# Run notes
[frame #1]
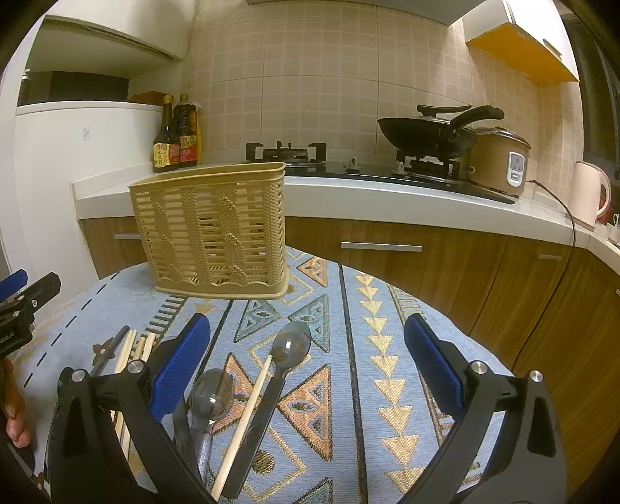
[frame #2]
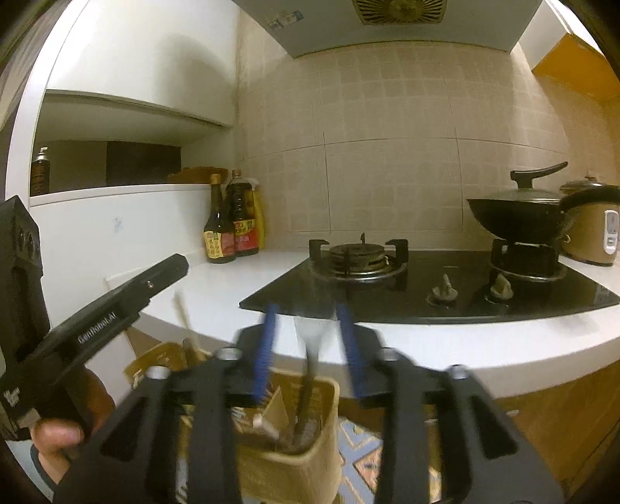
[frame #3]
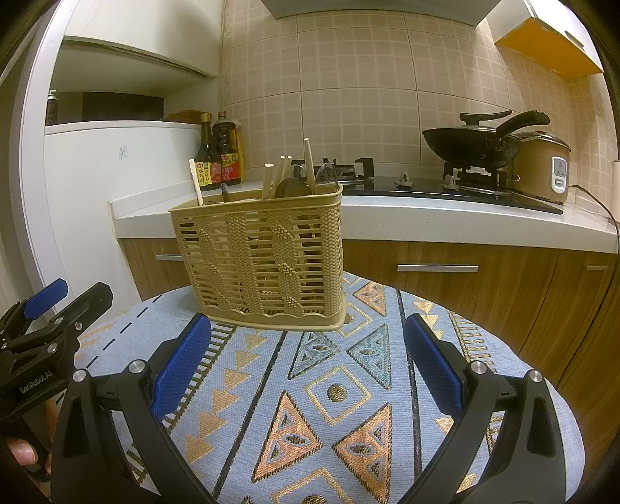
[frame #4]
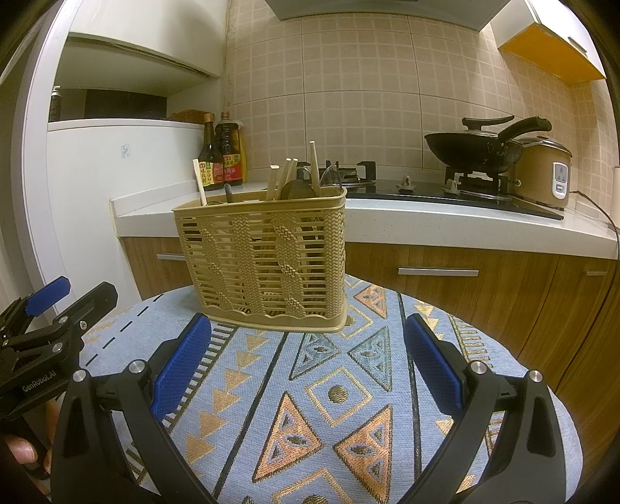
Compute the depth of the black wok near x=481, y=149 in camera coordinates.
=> approximately 419 mm
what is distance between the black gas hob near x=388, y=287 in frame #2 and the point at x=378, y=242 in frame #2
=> approximately 388 mm
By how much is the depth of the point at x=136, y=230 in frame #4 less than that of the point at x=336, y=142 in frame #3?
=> 393 mm
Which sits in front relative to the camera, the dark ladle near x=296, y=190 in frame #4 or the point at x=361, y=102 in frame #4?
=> the dark ladle near x=296, y=190 in frame #4
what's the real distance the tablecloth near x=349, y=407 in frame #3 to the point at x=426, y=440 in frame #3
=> approximately 69 mm
